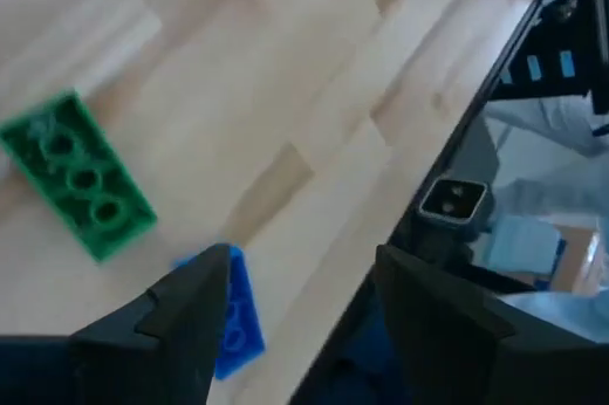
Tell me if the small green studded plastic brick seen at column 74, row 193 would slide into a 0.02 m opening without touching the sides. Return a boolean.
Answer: false
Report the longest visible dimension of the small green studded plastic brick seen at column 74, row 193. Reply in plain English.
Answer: My estimate is 0.063 m.
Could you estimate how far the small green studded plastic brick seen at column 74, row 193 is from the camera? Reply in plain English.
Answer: I'd estimate 0.151 m.
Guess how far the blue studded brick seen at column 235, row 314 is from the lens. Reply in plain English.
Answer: Maybe 0.207 m.
